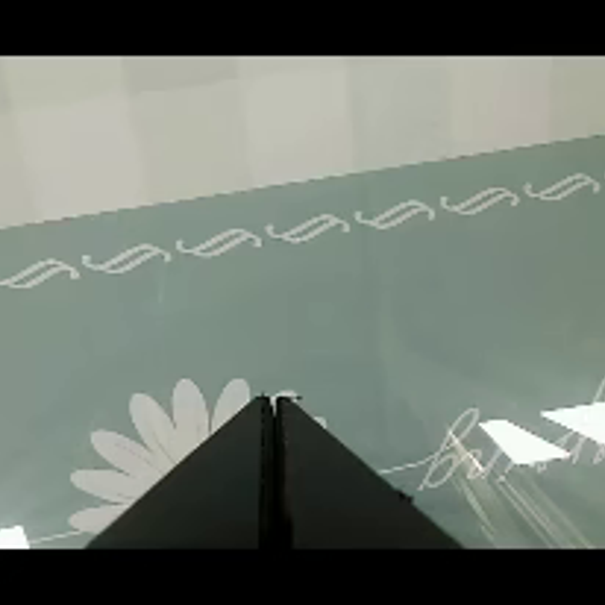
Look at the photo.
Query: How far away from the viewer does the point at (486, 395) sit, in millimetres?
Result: 314 millimetres
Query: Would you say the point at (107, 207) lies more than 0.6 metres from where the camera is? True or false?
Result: false
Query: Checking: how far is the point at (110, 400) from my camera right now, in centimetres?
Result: 28.2 centimetres
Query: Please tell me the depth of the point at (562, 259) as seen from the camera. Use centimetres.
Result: 30.2 centimetres
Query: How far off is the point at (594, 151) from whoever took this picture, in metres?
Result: 0.289 metres
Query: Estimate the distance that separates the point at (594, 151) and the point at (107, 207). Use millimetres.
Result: 194 millimetres
